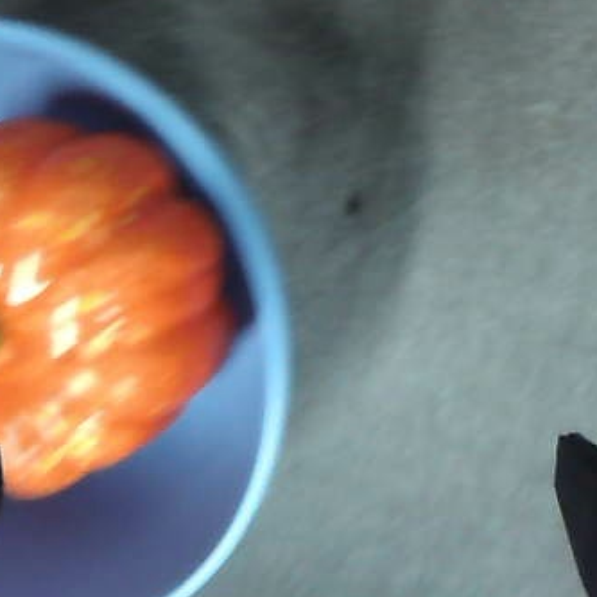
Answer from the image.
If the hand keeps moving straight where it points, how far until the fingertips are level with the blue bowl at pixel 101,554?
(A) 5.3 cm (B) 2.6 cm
(A)
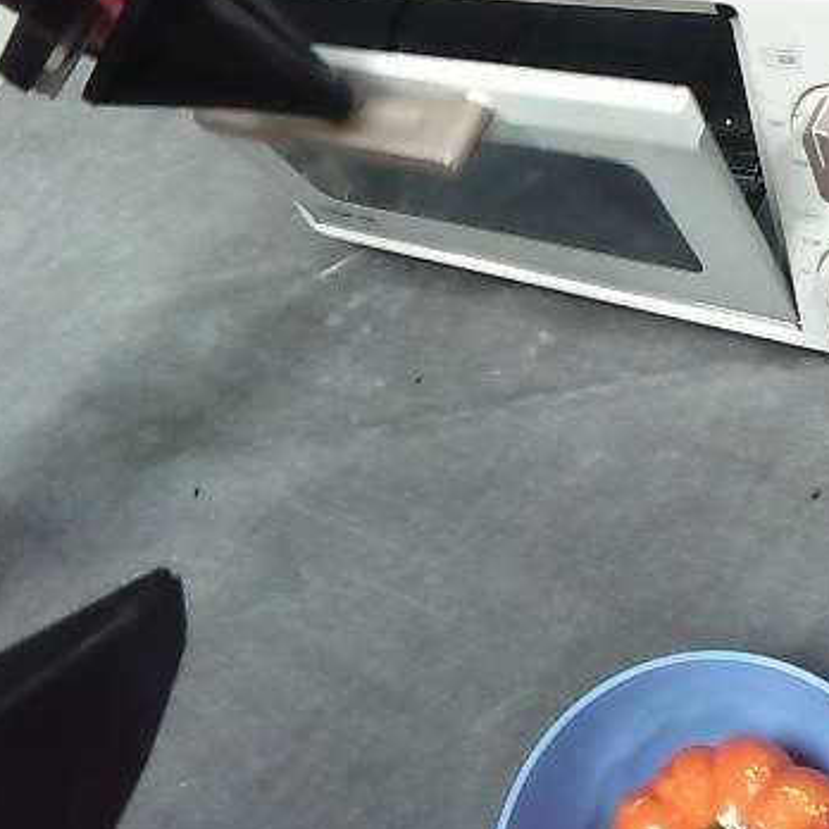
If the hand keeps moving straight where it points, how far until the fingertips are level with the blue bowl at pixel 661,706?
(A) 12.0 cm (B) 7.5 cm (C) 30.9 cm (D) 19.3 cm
(D)
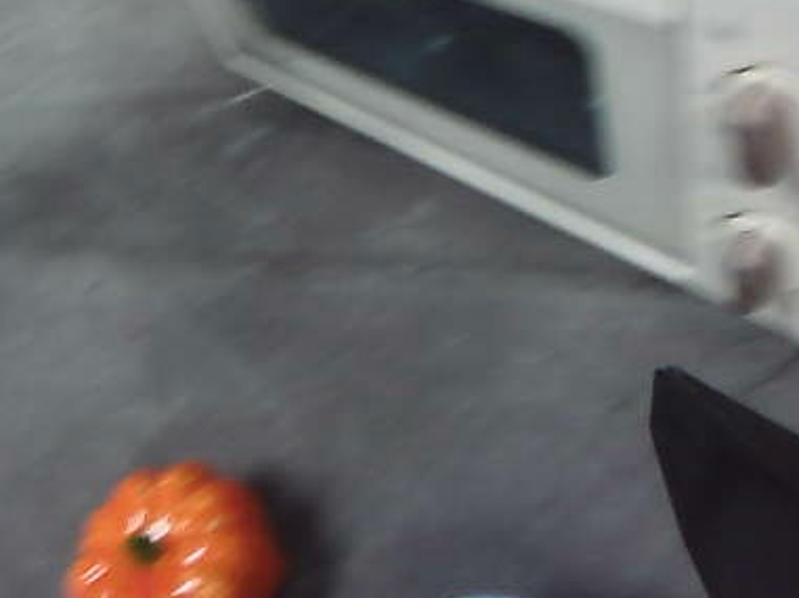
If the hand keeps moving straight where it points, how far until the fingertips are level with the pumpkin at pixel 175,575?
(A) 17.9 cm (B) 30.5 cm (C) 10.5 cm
(A)
